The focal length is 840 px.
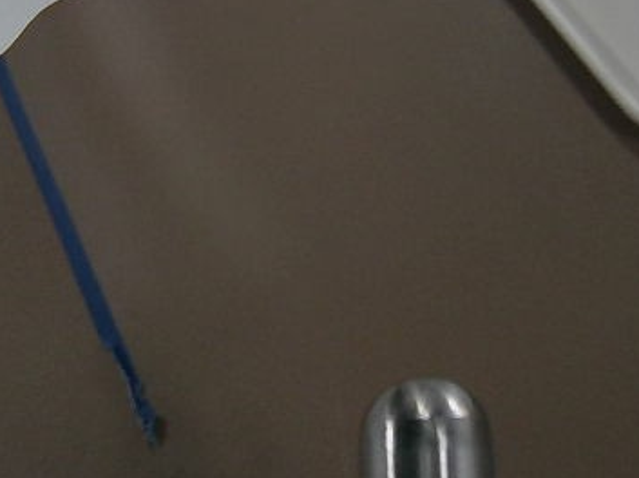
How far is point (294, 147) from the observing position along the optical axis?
0.386 metres

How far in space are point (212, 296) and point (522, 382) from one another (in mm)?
139

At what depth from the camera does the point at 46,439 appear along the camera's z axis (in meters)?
0.381

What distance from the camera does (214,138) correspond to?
40.1 centimetres

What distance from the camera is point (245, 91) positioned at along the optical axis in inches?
15.91

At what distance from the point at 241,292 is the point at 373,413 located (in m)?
0.224

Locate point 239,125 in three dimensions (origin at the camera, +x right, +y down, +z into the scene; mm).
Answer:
(-37, -54, 399)

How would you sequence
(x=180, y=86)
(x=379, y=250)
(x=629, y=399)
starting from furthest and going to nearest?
(x=180, y=86) → (x=379, y=250) → (x=629, y=399)

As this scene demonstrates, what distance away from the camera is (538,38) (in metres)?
0.363

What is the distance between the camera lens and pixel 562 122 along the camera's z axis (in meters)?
0.348

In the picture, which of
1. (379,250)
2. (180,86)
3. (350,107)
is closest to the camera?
(379,250)

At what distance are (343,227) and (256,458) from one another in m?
0.102

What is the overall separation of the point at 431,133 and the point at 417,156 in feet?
0.041

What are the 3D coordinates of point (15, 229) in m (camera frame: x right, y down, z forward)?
(-0.148, -0.005, 0.422)

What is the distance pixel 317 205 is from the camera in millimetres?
373

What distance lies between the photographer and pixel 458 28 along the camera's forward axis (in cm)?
37.8

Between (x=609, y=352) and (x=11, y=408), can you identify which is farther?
(x=11, y=408)

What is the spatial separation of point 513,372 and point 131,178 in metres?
0.202

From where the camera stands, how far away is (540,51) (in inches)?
14.20

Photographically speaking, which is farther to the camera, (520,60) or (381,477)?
(520,60)

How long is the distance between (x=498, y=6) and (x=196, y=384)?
0.703ft

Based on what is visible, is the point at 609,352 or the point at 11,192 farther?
the point at 11,192

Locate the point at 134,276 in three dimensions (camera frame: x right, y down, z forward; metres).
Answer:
(-0.084, 0.017, 0.392)
